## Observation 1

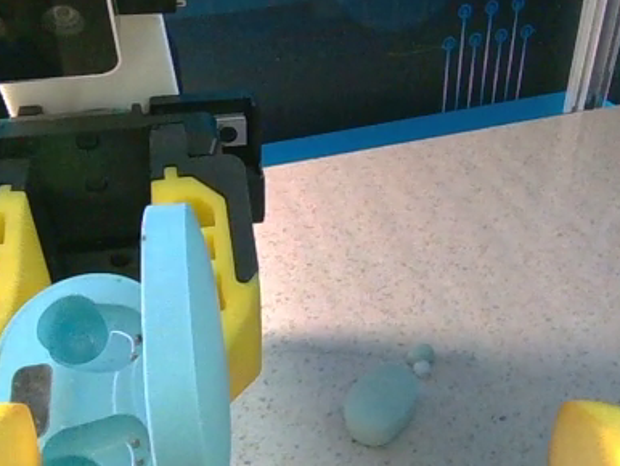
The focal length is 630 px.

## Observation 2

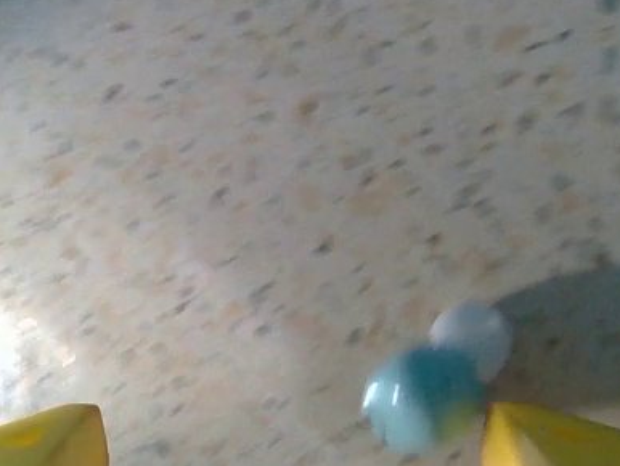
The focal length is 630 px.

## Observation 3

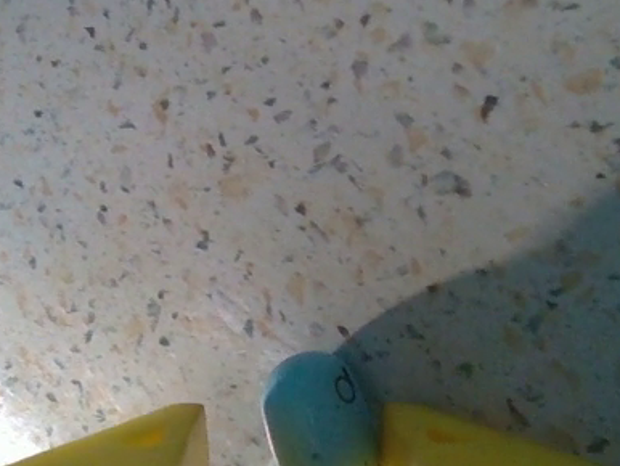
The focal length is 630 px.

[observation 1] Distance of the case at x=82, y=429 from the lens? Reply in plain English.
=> It's about 11.9 cm away.
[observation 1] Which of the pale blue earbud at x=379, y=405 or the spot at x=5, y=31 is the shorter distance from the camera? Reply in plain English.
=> I'd say the spot at x=5, y=31.
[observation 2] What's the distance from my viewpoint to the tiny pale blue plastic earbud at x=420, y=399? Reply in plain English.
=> It's 10.0 cm away.
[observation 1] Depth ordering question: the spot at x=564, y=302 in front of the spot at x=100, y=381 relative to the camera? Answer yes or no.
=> no
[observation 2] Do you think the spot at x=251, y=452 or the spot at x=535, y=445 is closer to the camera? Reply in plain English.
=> It looks like the spot at x=535, y=445 is nearer.
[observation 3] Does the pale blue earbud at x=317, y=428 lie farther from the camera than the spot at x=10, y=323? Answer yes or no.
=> no
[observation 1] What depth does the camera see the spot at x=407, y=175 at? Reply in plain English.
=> The camera is 71.4 cm from the spot at x=407, y=175.
